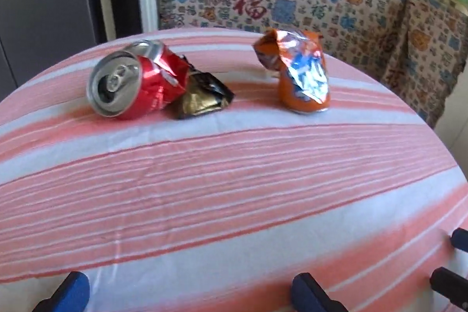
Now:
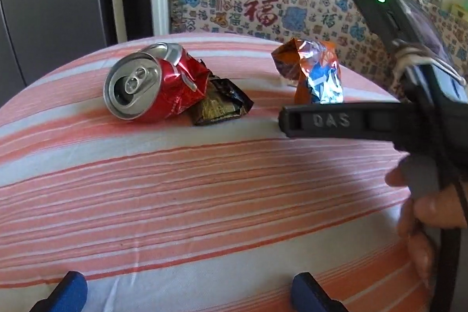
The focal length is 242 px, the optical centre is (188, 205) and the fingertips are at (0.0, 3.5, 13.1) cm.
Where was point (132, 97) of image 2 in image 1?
[114, 95]
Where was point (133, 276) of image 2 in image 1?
[114, 267]
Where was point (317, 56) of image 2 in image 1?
[298, 46]
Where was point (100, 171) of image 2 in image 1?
[84, 167]
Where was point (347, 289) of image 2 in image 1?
[334, 276]
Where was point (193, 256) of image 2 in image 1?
[172, 246]
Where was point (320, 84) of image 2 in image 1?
[302, 74]
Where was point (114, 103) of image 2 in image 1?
[98, 101]
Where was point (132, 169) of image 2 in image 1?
[115, 164]
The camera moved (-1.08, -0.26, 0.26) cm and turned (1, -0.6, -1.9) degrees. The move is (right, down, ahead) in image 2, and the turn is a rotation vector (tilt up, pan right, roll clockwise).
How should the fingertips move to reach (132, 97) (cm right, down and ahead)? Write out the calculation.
Match in image 1: (114, 95)
Lens distortion: too large to triangulate
Depth ≈ 17.2 cm
Right of the camera ≈ -4.4 cm
Down from the camera ≈ -8.5 cm
From the fingertips = (right, down, depth) - fingertips = (-4.4, -8.5, 17.2) - (0.0, 3.5, 13.1) = (-4.4, -12.0, 4.1) cm
Between the fingers? no
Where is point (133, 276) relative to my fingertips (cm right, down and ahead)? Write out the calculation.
Match in image 1: (114, 267)
Lens distortion: small
With the camera's turn undone = (114, 267) rotated by (-1, 0.6, 1.9) degrees = (114, 269)
Parallax in x = 114 - 133 = -19 px
Pixels from centre = 114 - 188 = -74 px
Depth = (focal length · move right - pixels from centre · move ahead) / parallax = (242 · (-1.08) - (-74) · 0.26) / (-19) = (-261.36 - (-19.24)) / (-19) = -242.12 / (-19) = 12.7 cm
Right of the camera ≈ -3.0 cm
Down from the camera ≈ 3.9 cm
From the fingertips = (right, down, depth) - fingertips = (-3.0, 3.9, 12.7) - (0.0, 3.5, 13.1) = (-3.0, 0.4, -0.4) cm
Between the fingers? maybe
